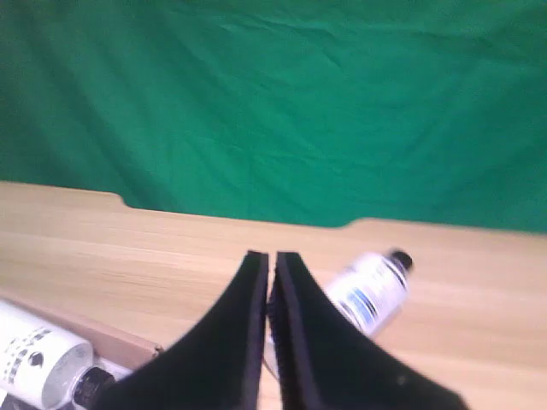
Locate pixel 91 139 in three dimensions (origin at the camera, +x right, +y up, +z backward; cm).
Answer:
(-37.2, 10.3, -87.7)

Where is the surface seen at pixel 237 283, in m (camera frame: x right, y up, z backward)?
(-0.008, -0.022, -0.098)

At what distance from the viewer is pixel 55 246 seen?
1.835 feet

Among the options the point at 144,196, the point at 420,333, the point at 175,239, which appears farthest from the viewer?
the point at 144,196

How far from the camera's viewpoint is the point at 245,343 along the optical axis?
0.239ft

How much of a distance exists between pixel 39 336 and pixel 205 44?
48.9 cm

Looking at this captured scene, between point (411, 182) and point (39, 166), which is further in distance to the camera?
point (39, 166)

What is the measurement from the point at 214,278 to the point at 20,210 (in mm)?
331

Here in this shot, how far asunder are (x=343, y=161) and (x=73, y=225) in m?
0.437

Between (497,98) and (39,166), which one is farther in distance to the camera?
(39,166)

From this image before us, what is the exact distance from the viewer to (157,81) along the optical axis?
0.744 m

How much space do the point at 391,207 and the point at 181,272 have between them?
421mm

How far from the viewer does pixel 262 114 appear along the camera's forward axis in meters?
0.724

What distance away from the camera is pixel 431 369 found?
1.318 ft

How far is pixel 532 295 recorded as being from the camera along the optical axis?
0.456 m

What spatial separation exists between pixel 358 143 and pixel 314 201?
15.2 centimetres

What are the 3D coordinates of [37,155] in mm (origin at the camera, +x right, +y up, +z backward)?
(-531, 78, -960)

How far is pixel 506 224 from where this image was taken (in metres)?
0.734

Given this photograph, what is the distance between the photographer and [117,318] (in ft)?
1.537

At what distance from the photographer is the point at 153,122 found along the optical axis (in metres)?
0.802

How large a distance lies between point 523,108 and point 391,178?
219 mm

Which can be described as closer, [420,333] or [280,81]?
[420,333]

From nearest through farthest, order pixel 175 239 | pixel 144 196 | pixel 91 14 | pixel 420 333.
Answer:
pixel 420 333
pixel 175 239
pixel 91 14
pixel 144 196
